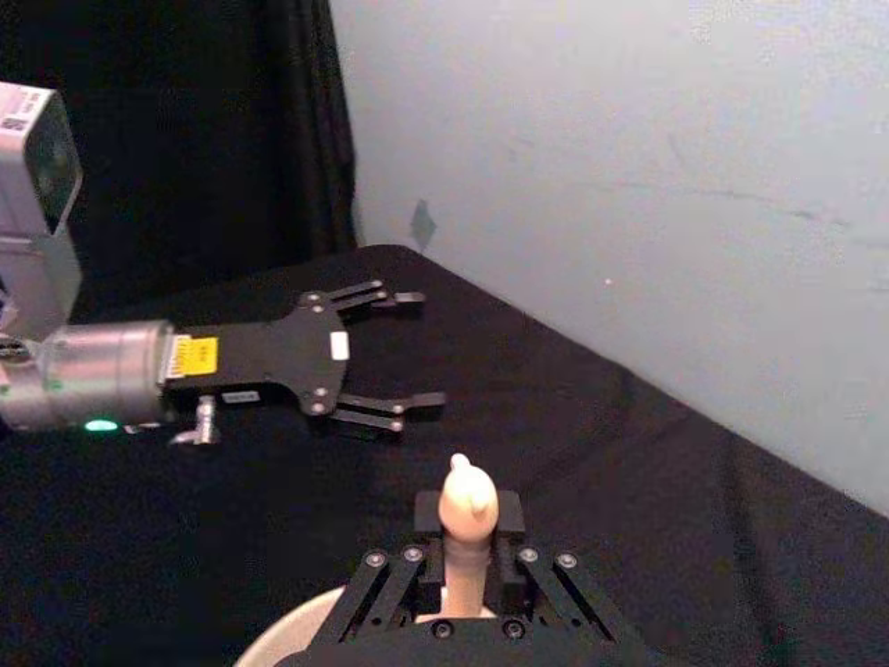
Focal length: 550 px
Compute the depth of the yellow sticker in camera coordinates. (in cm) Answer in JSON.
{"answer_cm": 29.6}

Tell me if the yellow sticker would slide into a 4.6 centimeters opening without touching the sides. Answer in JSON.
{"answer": true}

